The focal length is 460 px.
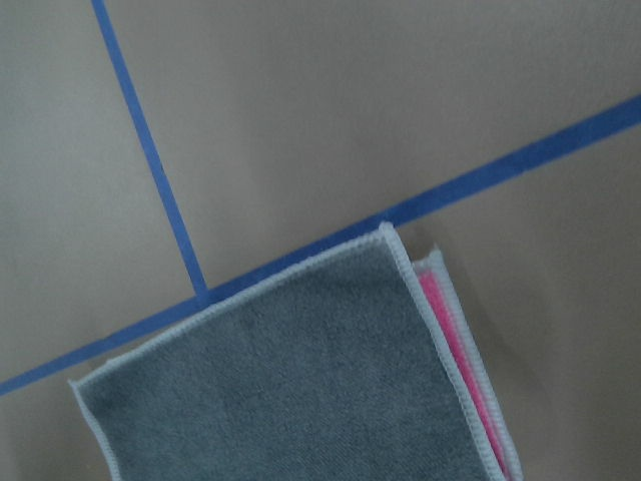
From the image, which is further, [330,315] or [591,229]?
[330,315]

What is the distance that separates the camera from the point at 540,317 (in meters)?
0.189

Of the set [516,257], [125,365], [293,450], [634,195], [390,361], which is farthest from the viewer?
[125,365]

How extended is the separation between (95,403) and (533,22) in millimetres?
335

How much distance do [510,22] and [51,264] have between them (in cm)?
33.4

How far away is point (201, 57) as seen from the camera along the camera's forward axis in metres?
0.263

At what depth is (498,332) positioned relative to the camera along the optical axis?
197 mm

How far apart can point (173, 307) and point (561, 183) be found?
0.222m

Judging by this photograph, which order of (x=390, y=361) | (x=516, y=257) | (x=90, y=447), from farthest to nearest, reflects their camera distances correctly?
(x=90, y=447), (x=390, y=361), (x=516, y=257)

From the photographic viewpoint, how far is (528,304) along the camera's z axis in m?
0.191

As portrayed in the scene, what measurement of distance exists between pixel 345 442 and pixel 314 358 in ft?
0.143

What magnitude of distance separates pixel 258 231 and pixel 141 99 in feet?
0.392

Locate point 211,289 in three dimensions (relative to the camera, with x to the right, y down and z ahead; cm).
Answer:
(-6.4, 2.9, 27.0)

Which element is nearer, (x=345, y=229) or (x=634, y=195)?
(x=634, y=195)

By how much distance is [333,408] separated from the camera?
22.9cm

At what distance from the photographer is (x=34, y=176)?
0.345m

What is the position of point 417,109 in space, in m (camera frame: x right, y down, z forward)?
(0.043, -0.058, 0.208)

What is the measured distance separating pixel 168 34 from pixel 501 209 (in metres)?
0.214

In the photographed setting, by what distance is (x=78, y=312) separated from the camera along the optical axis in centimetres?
33.0

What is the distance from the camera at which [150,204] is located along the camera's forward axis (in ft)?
0.951

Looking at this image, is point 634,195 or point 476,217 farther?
point 476,217

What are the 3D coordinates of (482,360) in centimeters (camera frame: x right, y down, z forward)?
(7.0, 5.3, 20.1)

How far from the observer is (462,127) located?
0.653ft
